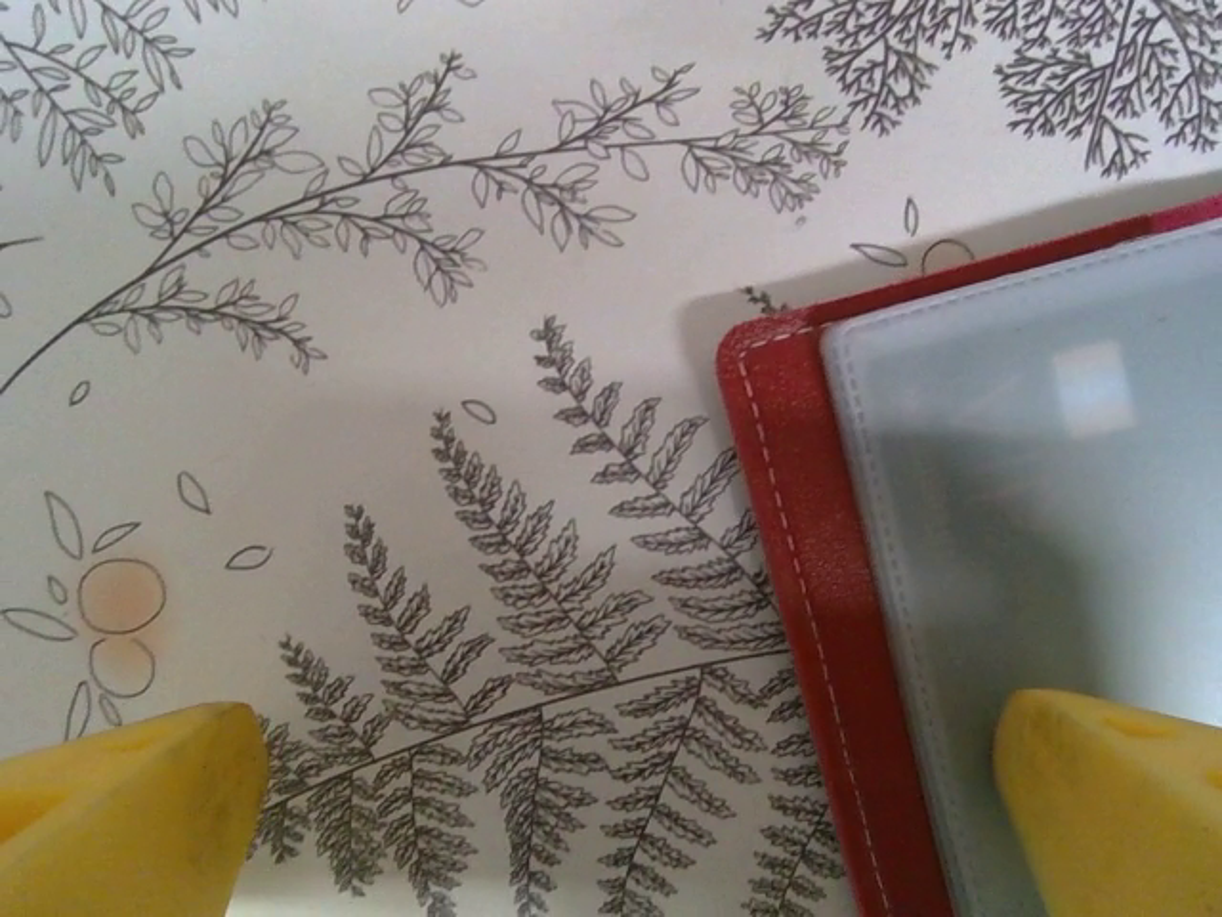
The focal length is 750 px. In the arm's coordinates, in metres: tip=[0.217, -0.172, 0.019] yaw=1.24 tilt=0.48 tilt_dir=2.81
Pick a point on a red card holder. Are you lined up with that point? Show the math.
Red card holder: at (770, 367)
Going straight down, the gripper lands at: (631, 709)
Error right in the picture ~ 0.018 m
Error up in the picture ~ 0.045 m
Picture right, in the arm's axes = (cos(yaw), sin(yaw)) = (cos(1.24), sin(1.24)) = (0.325, 0.946)
Picture up, in the arm's axes = (-sin(yaw), cos(yaw)) = (-0.946, 0.325)
Move = error right * picture right + error up * picture up = 0.018 * (0.325, 0.946) + 0.045 * (-0.946, 0.325) = (-0.037, 0.032) m
New position = tip + move = (0.217, -0.172) + (-0.037, 0.032) = (0.180, -0.140) m
Distance to move = sqrt((-0.037)**2 + 0.032**2) = 0.049 m
Lined up (within 0.02 m)? 0.049 >= 0.02, so no
